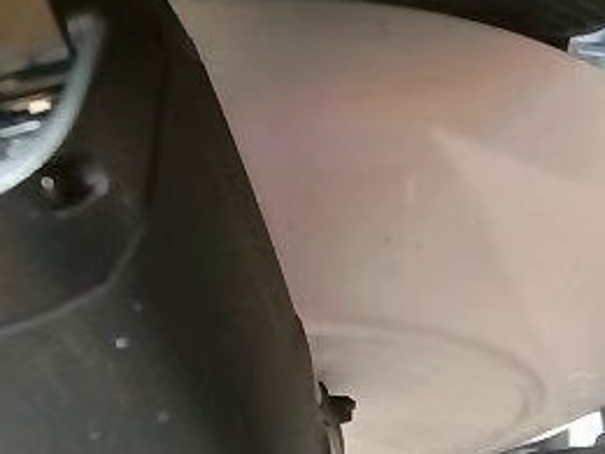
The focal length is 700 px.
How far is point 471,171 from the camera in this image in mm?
95

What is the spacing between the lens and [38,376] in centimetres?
5.6

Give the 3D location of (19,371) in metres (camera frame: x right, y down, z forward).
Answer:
(-0.022, 0.011, 0.055)

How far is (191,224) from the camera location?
5.5 centimetres

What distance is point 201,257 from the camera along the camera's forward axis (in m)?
0.06

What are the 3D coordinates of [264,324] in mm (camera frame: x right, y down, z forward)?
(-3, 9, 64)

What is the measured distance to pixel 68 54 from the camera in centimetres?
5.1

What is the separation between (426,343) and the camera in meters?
0.11

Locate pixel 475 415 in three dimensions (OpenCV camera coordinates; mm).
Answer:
(34, 36, 131)

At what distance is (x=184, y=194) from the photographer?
5.4 cm

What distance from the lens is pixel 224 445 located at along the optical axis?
0.06 metres

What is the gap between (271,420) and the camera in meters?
0.07
